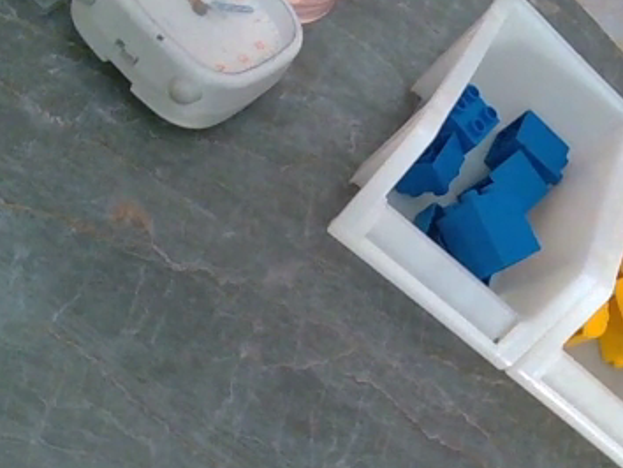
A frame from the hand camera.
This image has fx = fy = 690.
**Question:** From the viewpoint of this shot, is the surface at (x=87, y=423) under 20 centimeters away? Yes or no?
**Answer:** No

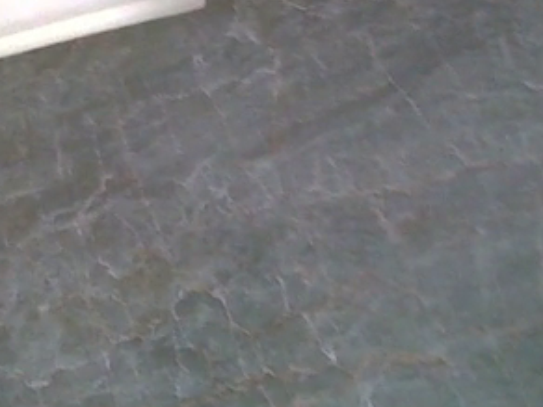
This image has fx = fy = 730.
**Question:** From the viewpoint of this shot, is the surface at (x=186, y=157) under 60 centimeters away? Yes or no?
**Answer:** Yes

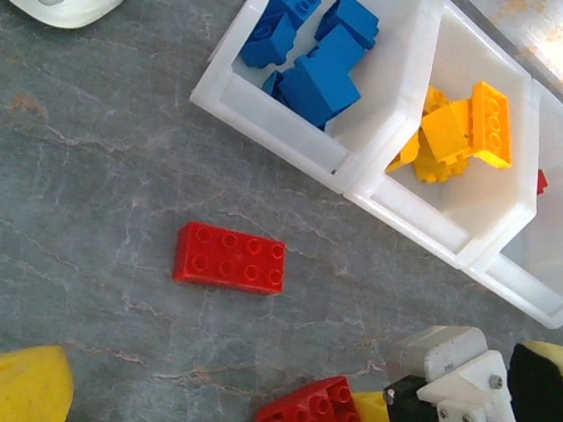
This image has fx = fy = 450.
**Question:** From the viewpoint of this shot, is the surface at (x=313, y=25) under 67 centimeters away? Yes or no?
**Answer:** Yes

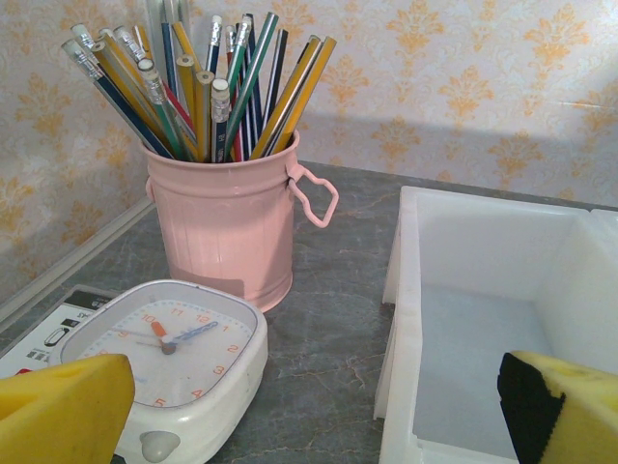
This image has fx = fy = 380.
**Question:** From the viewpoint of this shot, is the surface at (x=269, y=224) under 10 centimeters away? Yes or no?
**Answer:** No

